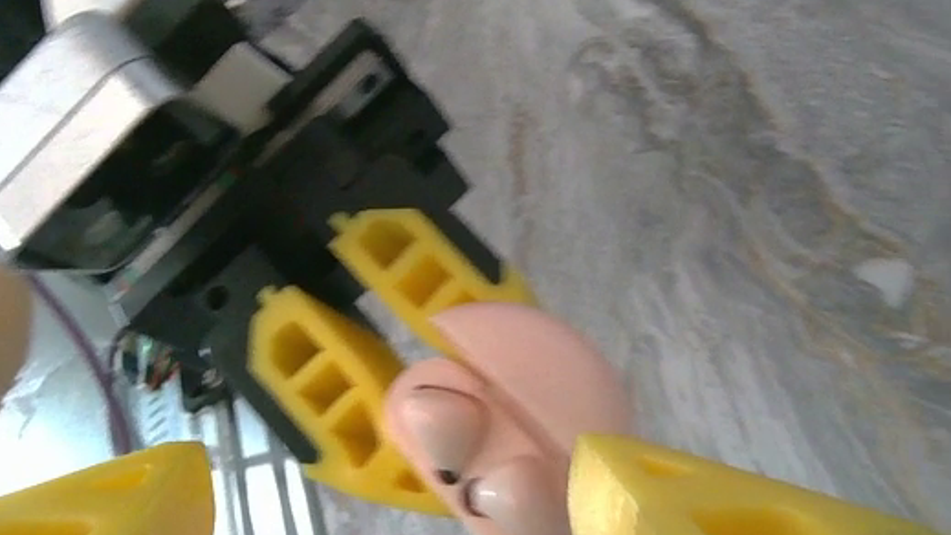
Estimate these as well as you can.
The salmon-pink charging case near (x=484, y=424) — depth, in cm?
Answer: About 13.4 cm.
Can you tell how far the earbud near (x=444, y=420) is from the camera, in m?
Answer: About 0.133 m.
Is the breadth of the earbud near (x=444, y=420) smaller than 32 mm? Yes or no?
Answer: Yes.
